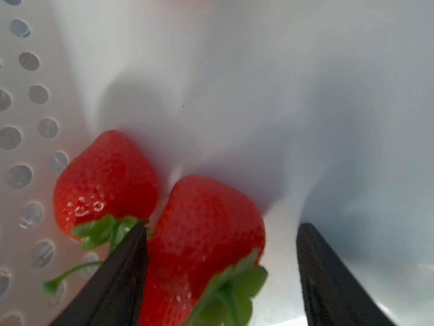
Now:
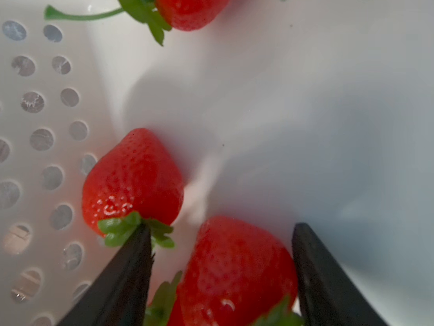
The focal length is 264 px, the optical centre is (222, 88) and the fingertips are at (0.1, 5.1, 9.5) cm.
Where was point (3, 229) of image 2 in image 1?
out of view
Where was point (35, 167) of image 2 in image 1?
[2, 166]
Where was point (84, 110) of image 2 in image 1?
[54, 107]
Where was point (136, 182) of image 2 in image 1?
[104, 180]
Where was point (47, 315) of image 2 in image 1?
[17, 314]
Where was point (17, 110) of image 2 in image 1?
out of view
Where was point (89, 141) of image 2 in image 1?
[60, 139]
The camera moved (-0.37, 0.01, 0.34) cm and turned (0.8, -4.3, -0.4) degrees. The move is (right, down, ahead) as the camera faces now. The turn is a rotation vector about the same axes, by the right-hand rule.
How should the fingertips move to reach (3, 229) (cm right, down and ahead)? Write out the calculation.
Match in image 1: out of view, so can't triangulate
Depth: about 9.0 cm
Right of the camera: about -7.5 cm
Down from the camera: about 4.5 cm
From the fingertips = (right, down, depth) - fingertips = (-7.5, 4.5, 9.0) - (0.1, 5.1, 9.5) = (-7.6, -0.6, -0.5) cm
Would the fingertips close on that exact spot? no
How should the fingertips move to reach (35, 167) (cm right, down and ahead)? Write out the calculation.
Match in image 1: (2, 166)
Lens distortion: small
Corrected for the turn = (2, 166) rotated by (-0.8, 4.3, 0.4) degrees = (32, 164)
Disparity in x = 32 - 35 = -3 px, too small to triangulate
Depth: about 10.2 cm
Right of the camera: about -7.2 cm
Down from the camera: about 2.9 cm
From the fingertips = (right, down, depth) - fingertips = (-7.2, 2.9, 10.2) - (0.1, 5.1, 9.5) = (-7.3, -2.2, 0.7) cm
Would the fingertips close on that exact spot? no
